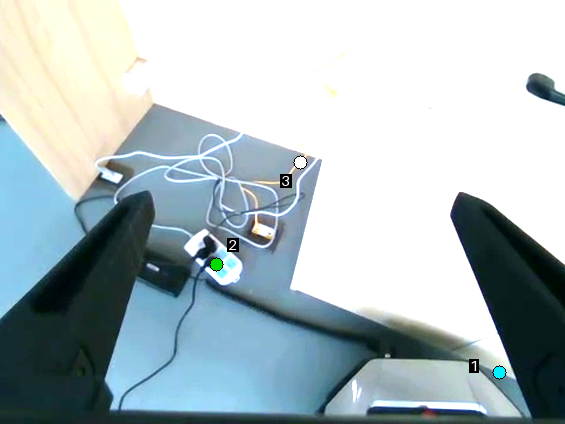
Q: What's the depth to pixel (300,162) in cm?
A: 118 cm
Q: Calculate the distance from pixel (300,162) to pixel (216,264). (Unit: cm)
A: 40 cm
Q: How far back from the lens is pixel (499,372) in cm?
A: 95 cm
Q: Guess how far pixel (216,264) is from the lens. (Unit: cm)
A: 101 cm
